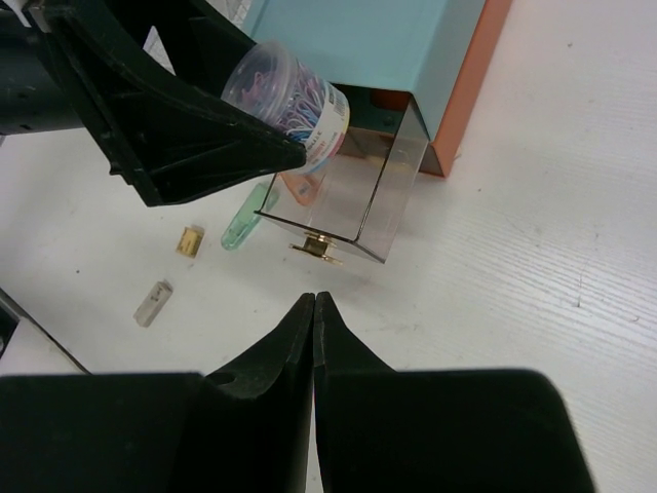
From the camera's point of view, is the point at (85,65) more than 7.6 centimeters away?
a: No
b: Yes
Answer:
b
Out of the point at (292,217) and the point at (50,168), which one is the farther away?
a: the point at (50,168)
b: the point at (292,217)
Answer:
a
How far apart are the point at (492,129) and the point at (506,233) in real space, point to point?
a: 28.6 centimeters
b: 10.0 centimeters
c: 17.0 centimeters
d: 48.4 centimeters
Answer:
b
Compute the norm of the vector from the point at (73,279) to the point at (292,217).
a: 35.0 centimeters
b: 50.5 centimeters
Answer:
a
